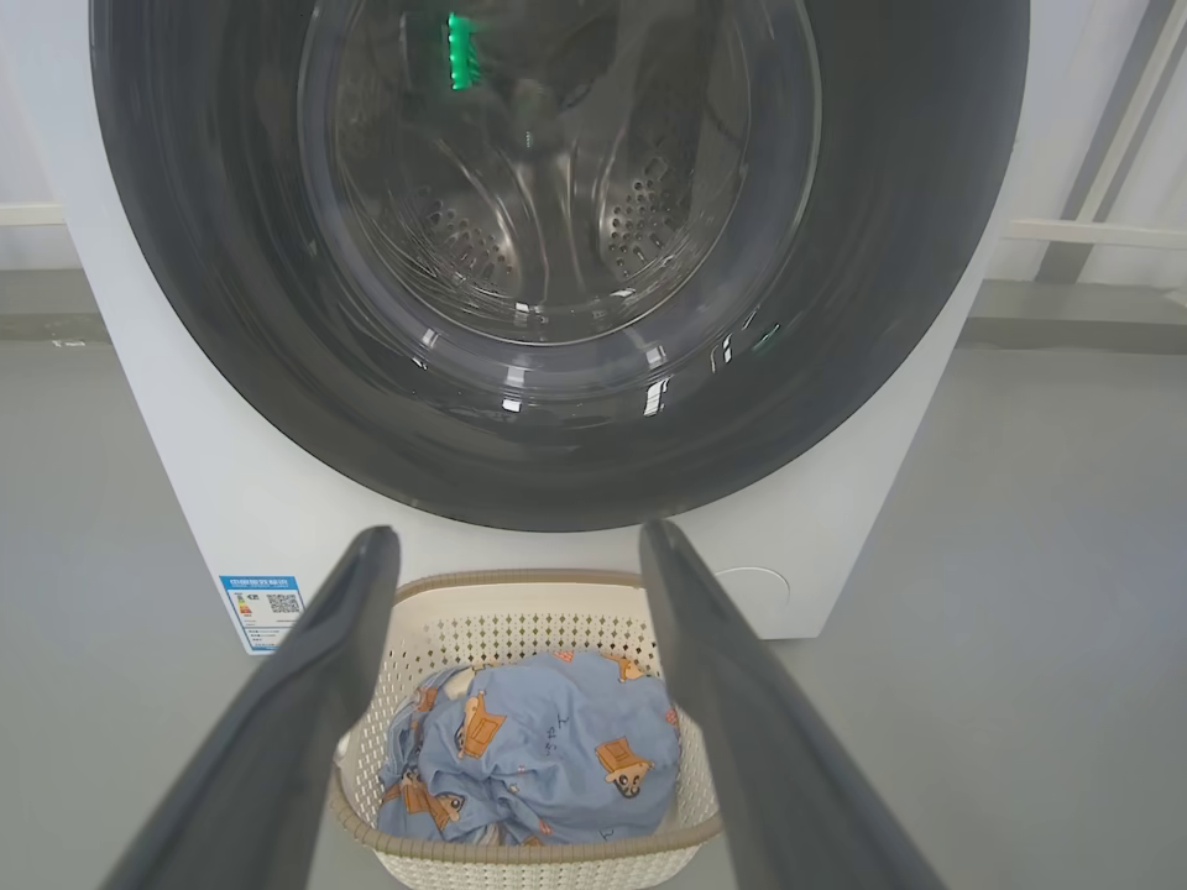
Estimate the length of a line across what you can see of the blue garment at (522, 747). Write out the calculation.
True span ~ 23.1 cm
Edge pixels: (387, 747), (678, 747)
Span in pixels = 678 - 387 = 291 px
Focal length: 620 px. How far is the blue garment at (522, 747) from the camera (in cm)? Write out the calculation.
Distance = focal length * true span / span in pixels = 620 * 23.1 / 291 = 49.2 cm
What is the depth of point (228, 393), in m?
0.418
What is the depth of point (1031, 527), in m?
0.781
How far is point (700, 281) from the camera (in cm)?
42.3
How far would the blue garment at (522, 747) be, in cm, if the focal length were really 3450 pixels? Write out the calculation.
Distance = focal length * true span / span in pixels = 3450 * 23.1 / 291 = 273.9 cm
